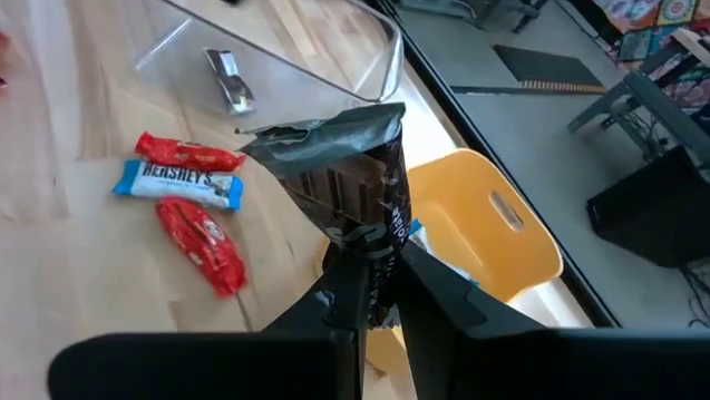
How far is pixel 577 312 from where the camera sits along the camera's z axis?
414 mm

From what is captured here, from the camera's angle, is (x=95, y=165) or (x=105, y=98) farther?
(x=105, y=98)

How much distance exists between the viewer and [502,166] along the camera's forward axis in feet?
1.59

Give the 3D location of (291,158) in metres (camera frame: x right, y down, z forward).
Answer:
(-0.015, -0.009, 0.084)

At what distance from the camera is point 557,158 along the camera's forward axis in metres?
2.35

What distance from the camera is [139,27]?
0.37 m

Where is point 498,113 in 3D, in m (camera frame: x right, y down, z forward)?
(0.940, -0.569, 2.373)

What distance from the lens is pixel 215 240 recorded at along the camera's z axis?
271mm

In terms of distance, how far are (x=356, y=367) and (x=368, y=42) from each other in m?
0.55

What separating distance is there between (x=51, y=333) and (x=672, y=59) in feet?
10.92

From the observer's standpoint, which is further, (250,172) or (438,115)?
(438,115)

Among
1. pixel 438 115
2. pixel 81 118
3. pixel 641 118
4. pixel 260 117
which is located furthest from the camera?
pixel 641 118

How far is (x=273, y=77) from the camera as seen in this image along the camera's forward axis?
0.42m

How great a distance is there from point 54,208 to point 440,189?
12.91 inches

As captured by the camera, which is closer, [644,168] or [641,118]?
[644,168]

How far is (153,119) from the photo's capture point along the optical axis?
1.052 ft

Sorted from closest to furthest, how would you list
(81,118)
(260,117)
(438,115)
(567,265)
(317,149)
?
1. (317,149)
2. (81,118)
3. (260,117)
4. (567,265)
5. (438,115)

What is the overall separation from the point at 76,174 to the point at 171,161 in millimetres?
65

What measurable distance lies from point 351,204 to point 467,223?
326 mm

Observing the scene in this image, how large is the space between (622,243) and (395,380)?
2297 mm

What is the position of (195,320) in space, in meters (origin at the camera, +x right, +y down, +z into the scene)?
(-0.110, 0.083, 0.250)

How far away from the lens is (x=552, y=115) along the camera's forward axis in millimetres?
2675

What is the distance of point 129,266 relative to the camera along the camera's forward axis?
0.821ft
